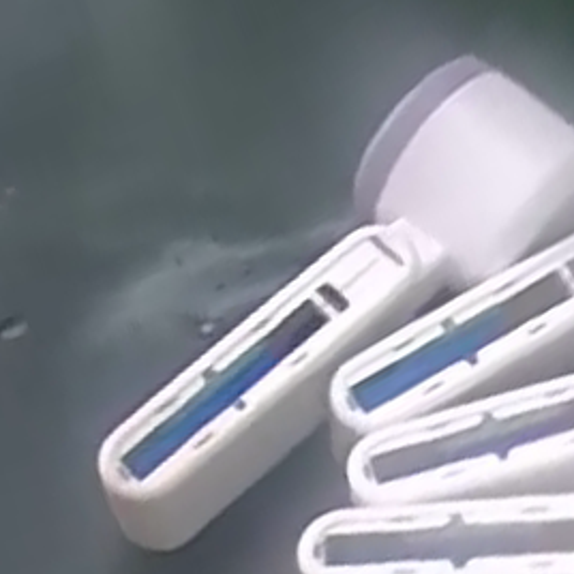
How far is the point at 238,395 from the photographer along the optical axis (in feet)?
1.229

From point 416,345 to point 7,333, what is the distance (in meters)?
0.129

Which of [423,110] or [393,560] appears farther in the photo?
[423,110]

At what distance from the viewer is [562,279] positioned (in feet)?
1.282

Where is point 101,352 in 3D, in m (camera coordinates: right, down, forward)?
(-0.053, 0.019, 0.430)

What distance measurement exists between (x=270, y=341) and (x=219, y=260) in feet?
0.223

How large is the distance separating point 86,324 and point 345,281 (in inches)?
3.50

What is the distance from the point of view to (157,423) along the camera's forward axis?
37.5 cm

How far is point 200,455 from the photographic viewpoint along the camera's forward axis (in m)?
0.371

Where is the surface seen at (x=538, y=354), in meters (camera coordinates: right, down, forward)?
(0.066, 0.018, 0.384)

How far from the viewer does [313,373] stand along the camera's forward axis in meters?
0.381

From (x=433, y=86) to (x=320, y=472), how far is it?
0.367 ft

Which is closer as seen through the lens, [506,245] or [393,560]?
[393,560]

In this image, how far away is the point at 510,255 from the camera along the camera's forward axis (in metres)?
0.393

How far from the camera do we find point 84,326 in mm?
437

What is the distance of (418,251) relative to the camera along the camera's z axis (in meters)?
0.398

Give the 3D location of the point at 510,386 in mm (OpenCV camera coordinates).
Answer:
(58, 26, 381)

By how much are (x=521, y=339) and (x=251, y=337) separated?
7.0 centimetres

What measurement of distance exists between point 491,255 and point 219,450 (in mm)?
89

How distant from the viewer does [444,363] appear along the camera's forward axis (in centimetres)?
38.2
